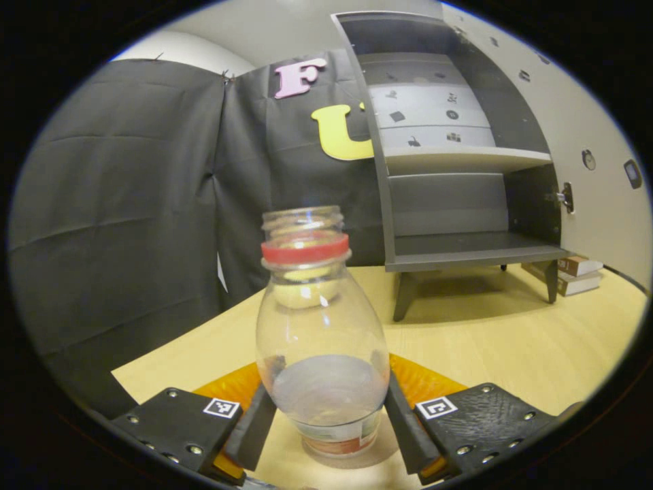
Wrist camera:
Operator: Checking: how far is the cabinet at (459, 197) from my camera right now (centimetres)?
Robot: I'd say 51.6 cm.
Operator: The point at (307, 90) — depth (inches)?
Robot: Looks like 30.4 in.
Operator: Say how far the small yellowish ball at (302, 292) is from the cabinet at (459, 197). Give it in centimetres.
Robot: That's roughly 61.0 cm.
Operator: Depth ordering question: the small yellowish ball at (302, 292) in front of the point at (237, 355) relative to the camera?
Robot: Yes
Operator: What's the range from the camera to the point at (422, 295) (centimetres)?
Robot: That's 48.7 cm.
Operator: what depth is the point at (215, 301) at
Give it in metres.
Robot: It's 0.827 m away.
